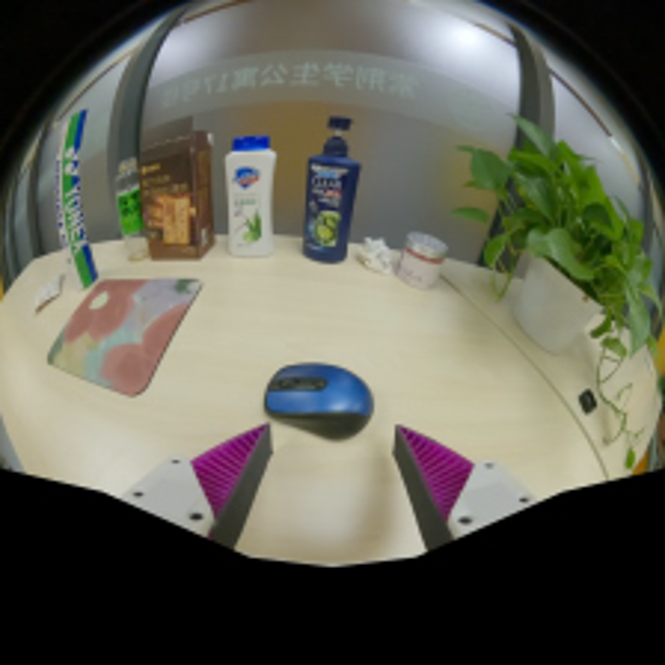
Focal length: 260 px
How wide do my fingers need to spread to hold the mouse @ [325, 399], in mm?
around 54 mm
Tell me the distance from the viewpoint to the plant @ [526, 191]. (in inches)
around 7.9 in
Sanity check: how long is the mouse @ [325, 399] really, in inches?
around 3.5 in
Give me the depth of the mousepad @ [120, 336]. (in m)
around 0.246 m
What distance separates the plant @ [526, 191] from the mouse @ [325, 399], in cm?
around 31.8 cm
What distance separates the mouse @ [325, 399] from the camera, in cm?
around 19.9 cm
